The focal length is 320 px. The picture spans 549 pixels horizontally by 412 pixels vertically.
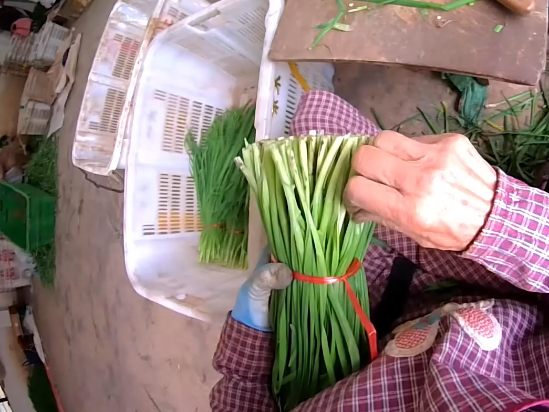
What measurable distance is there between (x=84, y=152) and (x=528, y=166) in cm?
144.8

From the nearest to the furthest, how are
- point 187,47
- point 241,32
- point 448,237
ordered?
point 448,237, point 241,32, point 187,47

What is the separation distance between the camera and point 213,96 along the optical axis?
3.249ft

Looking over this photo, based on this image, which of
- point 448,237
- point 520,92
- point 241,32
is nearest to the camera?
point 448,237

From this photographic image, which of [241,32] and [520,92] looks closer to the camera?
[520,92]

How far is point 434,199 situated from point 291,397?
0.26m

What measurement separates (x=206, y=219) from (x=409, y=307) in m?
0.69

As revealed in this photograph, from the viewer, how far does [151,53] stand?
77.9cm

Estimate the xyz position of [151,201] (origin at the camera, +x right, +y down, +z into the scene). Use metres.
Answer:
(-0.346, -0.012, 0.848)

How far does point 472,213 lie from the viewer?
0.571 feet

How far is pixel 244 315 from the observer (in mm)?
340

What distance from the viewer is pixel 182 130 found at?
0.92 meters

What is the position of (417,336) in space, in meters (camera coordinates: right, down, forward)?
(0.116, 0.113, 0.239)

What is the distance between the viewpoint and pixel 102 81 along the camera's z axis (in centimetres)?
112.8

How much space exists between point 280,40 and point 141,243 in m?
0.60

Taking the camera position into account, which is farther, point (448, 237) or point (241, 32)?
point (241, 32)

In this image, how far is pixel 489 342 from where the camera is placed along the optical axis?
20.3 cm

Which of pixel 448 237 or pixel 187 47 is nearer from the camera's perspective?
pixel 448 237

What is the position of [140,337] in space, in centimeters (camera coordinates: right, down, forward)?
(-69.9, 62.5, 140.3)

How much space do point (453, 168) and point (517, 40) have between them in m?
0.27

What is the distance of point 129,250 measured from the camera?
78.6 cm

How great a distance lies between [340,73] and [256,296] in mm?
697

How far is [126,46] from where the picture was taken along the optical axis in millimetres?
1136
